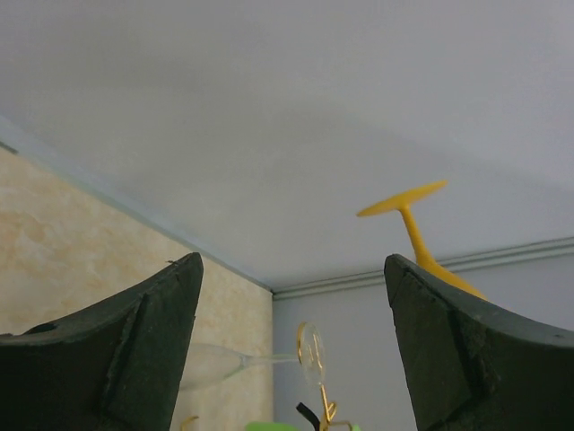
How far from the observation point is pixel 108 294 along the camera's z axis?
1.630 feet

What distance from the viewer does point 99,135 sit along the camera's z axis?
0.448 meters

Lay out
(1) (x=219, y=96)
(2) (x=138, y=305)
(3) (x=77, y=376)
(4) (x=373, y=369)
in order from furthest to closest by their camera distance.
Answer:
(4) (x=373, y=369) → (1) (x=219, y=96) → (2) (x=138, y=305) → (3) (x=77, y=376)

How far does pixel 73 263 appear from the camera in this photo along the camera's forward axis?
46.0cm

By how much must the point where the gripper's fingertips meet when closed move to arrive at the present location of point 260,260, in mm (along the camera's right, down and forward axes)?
(-75, 87, 687)

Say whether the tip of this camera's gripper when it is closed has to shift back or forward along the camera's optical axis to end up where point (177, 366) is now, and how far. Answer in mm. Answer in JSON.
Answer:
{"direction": "back", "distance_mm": 31}

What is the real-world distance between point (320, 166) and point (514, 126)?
26.1 cm

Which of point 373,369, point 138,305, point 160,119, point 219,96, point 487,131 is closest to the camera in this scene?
point 138,305

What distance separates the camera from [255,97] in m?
0.404

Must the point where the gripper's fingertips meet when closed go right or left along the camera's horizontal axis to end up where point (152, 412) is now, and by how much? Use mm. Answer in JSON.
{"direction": "left", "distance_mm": 40}

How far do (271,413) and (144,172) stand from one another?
0.640 metres

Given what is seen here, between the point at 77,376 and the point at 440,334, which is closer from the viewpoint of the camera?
the point at 77,376

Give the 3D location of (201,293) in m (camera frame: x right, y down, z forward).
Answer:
(-0.178, 0.152, 0.692)

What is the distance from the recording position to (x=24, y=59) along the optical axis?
0.350 metres

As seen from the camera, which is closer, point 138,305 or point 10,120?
point 138,305

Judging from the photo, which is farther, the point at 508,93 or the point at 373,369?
the point at 373,369

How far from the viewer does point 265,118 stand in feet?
1.419

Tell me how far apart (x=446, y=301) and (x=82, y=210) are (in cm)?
52.0

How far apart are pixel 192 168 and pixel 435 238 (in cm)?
53.4

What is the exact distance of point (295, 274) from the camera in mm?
931

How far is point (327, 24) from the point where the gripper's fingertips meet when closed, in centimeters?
26.8

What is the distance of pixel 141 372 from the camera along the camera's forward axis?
9.1 centimetres

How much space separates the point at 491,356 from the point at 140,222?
59.4 centimetres

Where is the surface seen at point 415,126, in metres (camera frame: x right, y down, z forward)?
(0.160, -0.116, 0.450)

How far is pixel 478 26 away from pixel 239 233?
1.701ft

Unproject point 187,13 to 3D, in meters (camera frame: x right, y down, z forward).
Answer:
(-0.094, -0.184, 0.314)

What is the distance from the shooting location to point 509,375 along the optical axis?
0.205 feet
